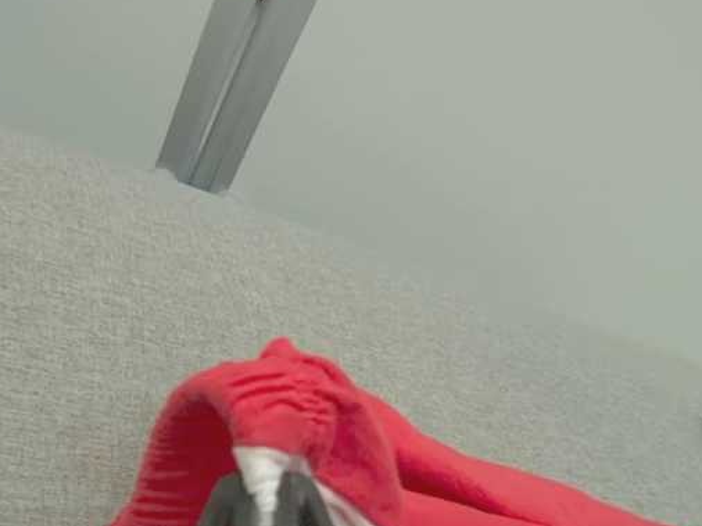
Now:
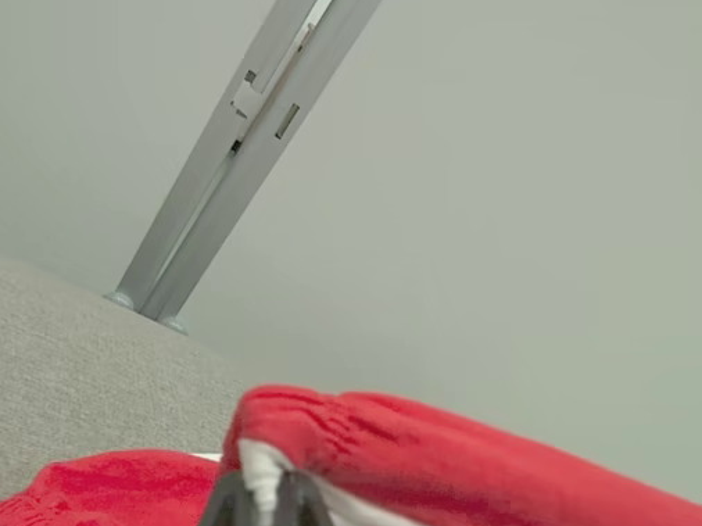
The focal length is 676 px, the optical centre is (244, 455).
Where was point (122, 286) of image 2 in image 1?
[164, 156]
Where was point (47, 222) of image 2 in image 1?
[62, 91]
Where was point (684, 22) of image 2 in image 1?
out of view
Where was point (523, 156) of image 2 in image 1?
out of view
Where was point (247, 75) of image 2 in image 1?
out of view
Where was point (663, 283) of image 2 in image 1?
out of view
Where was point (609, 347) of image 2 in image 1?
out of view
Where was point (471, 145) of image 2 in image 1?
out of view
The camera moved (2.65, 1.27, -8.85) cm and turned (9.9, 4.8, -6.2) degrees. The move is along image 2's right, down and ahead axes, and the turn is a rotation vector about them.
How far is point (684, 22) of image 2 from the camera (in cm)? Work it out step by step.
In image 1: out of view, so can't triangulate
Depth ≈ 63.9 cm
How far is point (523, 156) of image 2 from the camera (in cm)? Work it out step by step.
In image 1: out of view, so can't triangulate
Depth ≈ 70.4 cm
